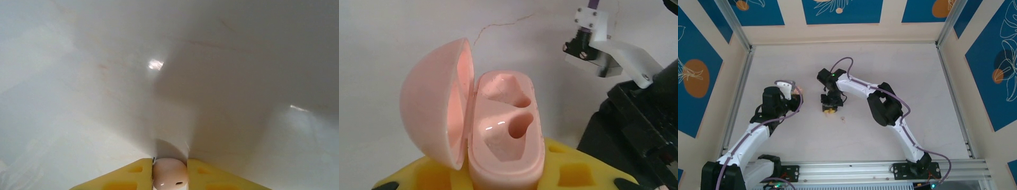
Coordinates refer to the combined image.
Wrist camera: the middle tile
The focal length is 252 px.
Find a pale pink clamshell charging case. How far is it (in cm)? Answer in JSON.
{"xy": [505, 137], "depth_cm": 7.3}
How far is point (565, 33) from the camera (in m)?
0.311
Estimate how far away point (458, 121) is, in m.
0.069
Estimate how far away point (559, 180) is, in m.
0.069
